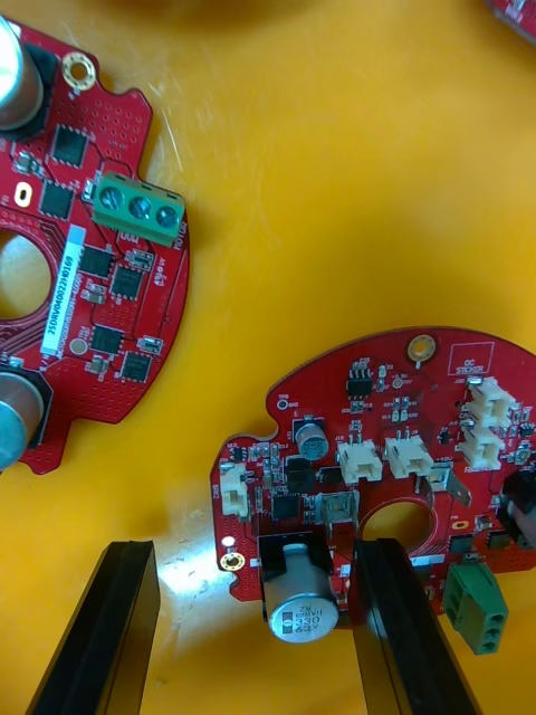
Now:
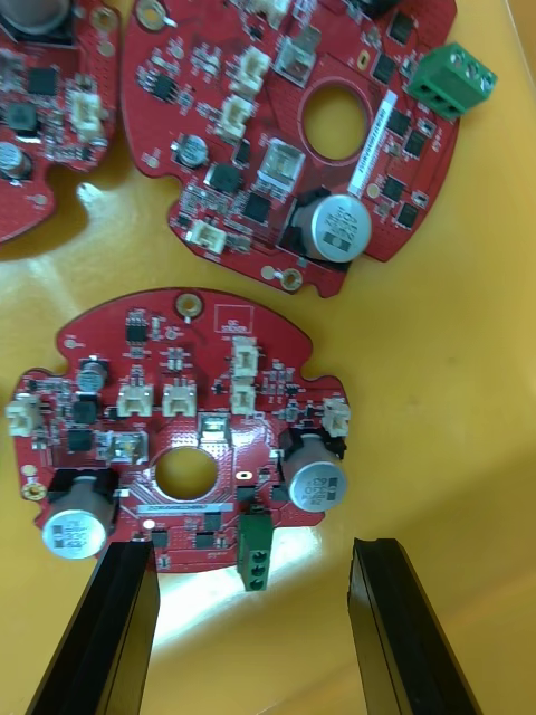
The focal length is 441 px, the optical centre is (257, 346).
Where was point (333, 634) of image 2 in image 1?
out of view
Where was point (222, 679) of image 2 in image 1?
hidden
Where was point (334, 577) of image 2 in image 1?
out of view
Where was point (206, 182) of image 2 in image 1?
out of view
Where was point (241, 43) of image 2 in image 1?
out of view
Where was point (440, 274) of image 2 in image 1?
out of view
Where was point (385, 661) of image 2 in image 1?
on the gripper
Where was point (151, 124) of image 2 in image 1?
out of view
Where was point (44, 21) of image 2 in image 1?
out of view
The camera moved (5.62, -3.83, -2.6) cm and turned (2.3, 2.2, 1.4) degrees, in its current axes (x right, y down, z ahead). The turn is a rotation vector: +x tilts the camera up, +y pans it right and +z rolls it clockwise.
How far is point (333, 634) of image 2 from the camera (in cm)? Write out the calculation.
Same point in image 1: out of view, so can't triangulate
Depth by eye ≈ 15.2 cm
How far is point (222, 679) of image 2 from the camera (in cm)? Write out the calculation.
Same point in image 1: hidden, so can't triangulate
Depth by eye ≈ 15.0 cm
